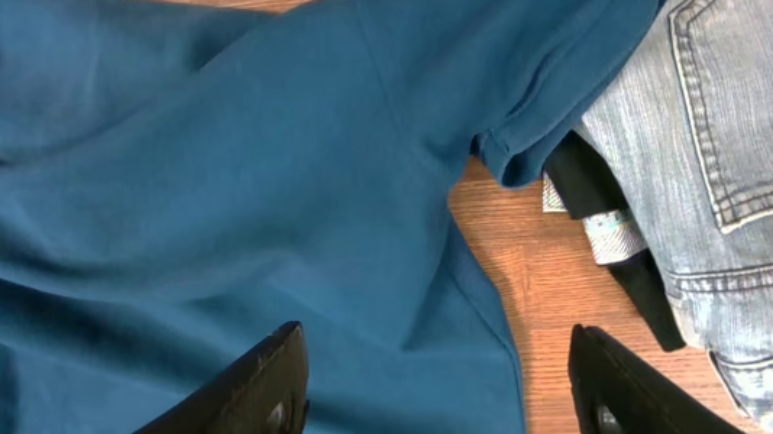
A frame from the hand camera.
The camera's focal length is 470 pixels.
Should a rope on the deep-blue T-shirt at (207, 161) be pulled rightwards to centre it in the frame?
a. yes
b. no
a. yes

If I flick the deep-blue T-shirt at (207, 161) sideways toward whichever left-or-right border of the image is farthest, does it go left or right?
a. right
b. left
a. right

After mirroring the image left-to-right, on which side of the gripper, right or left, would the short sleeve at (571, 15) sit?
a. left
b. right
a. left

